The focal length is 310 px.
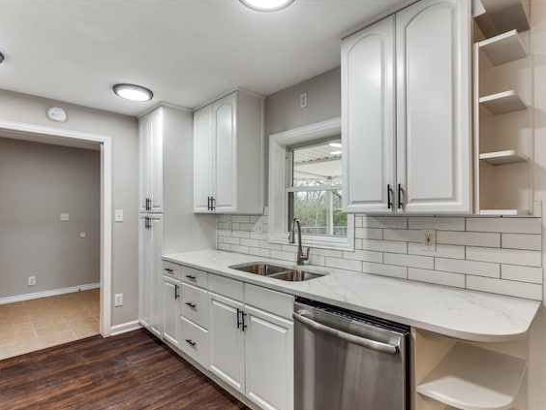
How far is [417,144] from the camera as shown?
1560mm

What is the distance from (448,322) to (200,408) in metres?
1.74

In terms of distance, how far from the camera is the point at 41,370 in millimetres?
2629

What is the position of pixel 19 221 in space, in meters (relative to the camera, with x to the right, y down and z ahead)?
(-3.62, 0.24, 4.55)

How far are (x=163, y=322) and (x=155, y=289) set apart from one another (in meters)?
0.34

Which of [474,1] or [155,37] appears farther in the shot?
[155,37]

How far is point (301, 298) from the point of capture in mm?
1731

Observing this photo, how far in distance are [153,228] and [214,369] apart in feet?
5.10

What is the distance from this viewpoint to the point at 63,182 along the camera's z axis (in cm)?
490

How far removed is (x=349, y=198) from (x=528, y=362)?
3.74 feet

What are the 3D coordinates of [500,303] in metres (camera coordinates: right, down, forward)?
(1.04, 0.45, 1.41)

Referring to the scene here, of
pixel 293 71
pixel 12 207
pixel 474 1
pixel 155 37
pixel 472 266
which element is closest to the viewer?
pixel 474 1

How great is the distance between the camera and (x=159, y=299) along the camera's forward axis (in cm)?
311

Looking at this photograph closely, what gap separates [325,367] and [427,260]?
84 centimetres

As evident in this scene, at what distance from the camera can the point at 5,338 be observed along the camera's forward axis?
3.23 m

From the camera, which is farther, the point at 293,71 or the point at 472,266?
the point at 293,71

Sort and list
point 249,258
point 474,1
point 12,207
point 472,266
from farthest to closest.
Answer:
point 12,207 → point 249,258 → point 472,266 → point 474,1

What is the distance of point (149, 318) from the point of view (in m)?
3.29

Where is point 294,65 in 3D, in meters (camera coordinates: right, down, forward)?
(0.16, -1.02, 2.30)

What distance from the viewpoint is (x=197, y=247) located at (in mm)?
3316

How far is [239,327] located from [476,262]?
57.8 inches

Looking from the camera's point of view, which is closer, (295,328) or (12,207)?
(295,328)

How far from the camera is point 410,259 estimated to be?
6.14ft
